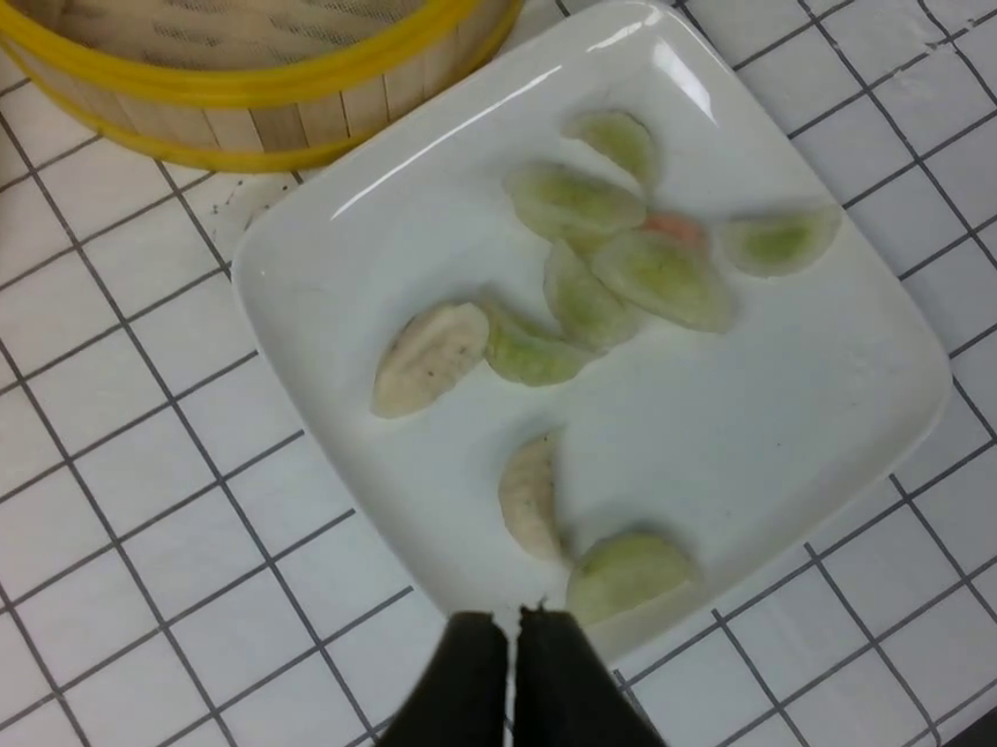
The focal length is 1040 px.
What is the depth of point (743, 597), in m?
0.422
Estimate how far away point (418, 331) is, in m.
0.412
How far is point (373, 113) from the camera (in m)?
0.419
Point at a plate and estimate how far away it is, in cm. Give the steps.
Location: (735, 428)
Edge pixels: (428, 102), (750, 573)
Apparent size = √((750 - 428)² + (573 - 102)²) = 571 px
True size ≈ 23.3 cm
Distance = focal length × true size / apparent size = 1040 × 23.3 / 571 = 42.4 cm
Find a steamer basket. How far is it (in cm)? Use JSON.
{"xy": [232, 84], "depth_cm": 38.4}
